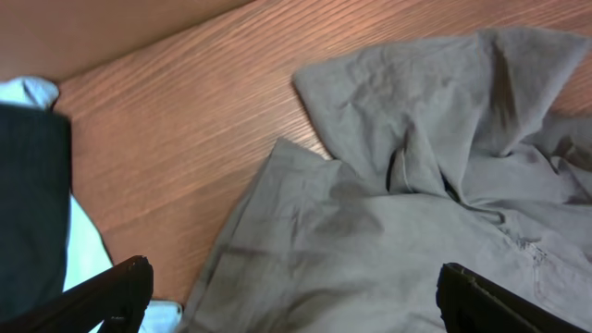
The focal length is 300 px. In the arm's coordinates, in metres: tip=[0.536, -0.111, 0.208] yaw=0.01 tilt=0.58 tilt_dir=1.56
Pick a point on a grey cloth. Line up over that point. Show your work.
Grey cloth: pixel (453, 183)
Where the gripper would land: (293, 226)
Gap right in the image ≈ 0.165 m
Gap up in the image ≈ 0.044 m
Image right, in the arm's axes = (cos(yaw), sin(yaw)) = (cos(0.01), sin(0.01)) = (1.000, 0.010)
Image up, in the arm's axes = (-sin(yaw), cos(yaw)) = (-0.010, 1.000)
Move = gap right × image right + gap up × image up = 0.165 × (1.000, 0.010) + 0.044 × (-0.010, 1.000) = (0.165, 0.046) m
Target = tip + move = (0.536, -0.111) + (0.165, 0.046) = (0.701, -0.065) m
Distance to move = √(0.165² + 0.046²) = 0.171 m
Lined up already (within 0.02 m)? 0.171 ≥ 0.02, so no
